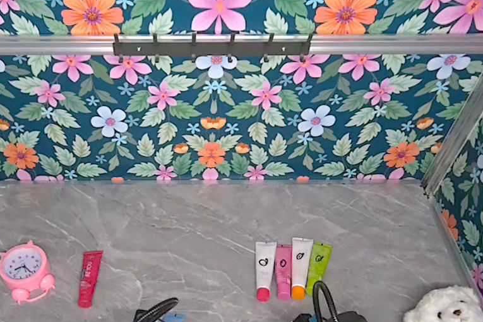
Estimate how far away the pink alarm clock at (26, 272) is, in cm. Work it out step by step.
Physical span ≈ 10.7 cm
Edges: (3, 283), (49, 260)
Span in pixels = √((49 − 3)² + (283 − 260)²) = 51 px
Focal length ≈ 460 px
Distance from the camera = focal length × physical span / span in pixels = 460 × 10.7 / 51 = 96.5 cm
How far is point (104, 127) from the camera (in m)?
1.127
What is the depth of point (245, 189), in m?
1.211
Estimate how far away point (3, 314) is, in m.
0.983
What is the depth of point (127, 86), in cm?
103.8
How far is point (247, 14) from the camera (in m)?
0.907
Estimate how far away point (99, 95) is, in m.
1.056
